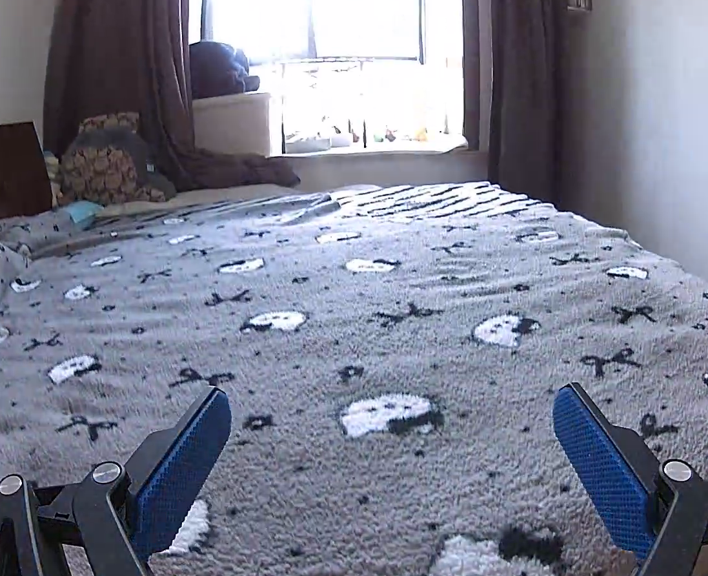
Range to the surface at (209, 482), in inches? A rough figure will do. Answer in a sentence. The surface at (209, 482) appears at a camera distance of 12 in.
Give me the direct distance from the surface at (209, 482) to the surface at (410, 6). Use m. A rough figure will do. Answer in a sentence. A string stretched from the surface at (209, 482) to the surface at (410, 6) would measure 2.80 m.
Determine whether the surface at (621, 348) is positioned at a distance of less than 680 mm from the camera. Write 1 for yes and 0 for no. 1
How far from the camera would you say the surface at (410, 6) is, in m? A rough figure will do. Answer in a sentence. The surface at (410, 6) appears at a camera distance of 2.16 m.
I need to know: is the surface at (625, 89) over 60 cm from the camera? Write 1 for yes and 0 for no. 1
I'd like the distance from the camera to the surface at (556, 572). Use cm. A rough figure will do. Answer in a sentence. Measured from the camera, the surface at (556, 572) is 19 cm away.
